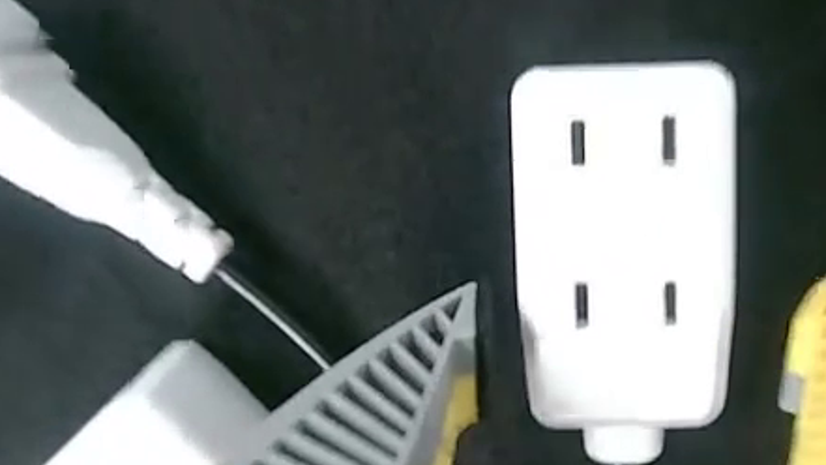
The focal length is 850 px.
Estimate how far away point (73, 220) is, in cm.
13.5
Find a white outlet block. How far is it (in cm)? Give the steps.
Pixel: (624, 235)
Edges: (623, 66), (623, 462)
Apparent size = 462 − 66 = 396 px
Physical size ≈ 5.7 cm
Depth = focal length × physical size ÷ apparent size = 850 × 5.7 ÷ 396 = 12.2 cm
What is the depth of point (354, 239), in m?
0.14
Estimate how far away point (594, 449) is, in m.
0.12
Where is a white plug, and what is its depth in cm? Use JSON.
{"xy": [62, 154], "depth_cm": 11.7}
